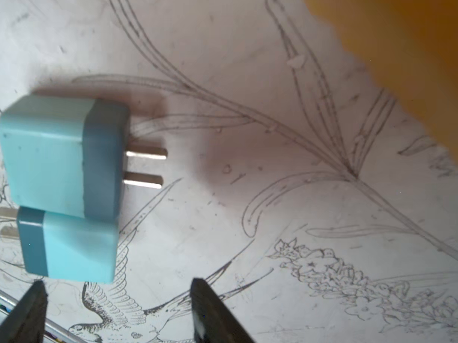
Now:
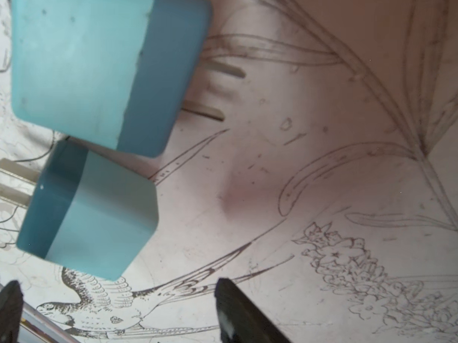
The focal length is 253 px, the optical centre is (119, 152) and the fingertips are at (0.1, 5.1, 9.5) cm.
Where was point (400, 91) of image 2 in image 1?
[311, 133]
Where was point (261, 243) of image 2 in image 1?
[241, 261]
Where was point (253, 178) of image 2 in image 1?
[215, 211]
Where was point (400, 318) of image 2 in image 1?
[401, 317]
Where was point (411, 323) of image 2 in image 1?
[414, 320]
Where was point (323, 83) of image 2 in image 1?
[245, 136]
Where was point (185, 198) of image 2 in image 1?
[165, 232]
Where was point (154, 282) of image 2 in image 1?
[159, 300]
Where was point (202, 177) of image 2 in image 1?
[173, 215]
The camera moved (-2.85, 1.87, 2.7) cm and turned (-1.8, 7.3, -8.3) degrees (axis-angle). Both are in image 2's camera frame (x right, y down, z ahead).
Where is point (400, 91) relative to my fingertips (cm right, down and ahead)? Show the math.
Same point in image 1: (311, 133)
Lens distortion: small
With the camera's turn undone = (311, 133) rotated by (1.8, -7.3, 8.3) degrees = (266, 150)
Disparity in x = 266 - 400 = -134 px
Pixels from centre = 266 - 119 = 147 px
Depth = (focal length * move right - pixels from centre * move ahead) / disparity = (253 * (-2.85) - 147 * 2.7) / (-134) = (-721.05 - 396.9) / (-134) = -1117.95 / (-134) = 8.3 cm
Right of the camera = (x - centre x) * depth / focal length = (400 - 119) * 8.3 / 253 = 9.2 cm
Down from the camera = (y - centre y) * depth / focal length = (91 - 152) * 8.3 / 253 = -2.0 cm
Offset = (right, down, depth) - fingertips = (9.2, -2.0, 8.3) - (0.1, 5.1, 9.5) = (9.1, -7.1, -1.2) cm
Between the fingers? no
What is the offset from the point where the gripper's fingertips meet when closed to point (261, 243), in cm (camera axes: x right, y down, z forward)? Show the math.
Same point in image 1: (241, 261)
Lens distortion: small
With the camera's turn undone = (241, 261) rotated by (1.8, -7.3, 8.3) degrees = (187, 260)
Disparity in x = 187 - 261 = -74 px
Pixels from centre = 187 - 119 = 68 px
Depth = (focal length * move right - pixels from centre * move ahead) / disparity = (253 * (-2.85) - 68 * 2.7) / (-74) = (-721.05 - 183.6) / (-74) = -904.65 / (-74) = 12.2 cm
Right of the camera ~ 6.9 cm
Down from the camera ~ 4.1 cm
Offset = (right, down, depth) - fingertips = (6.9, 4.1, 12.2) - (0.1, 5.1, 9.5) = (6.8, -1.0, 2.7) cm
Between the fingers? no
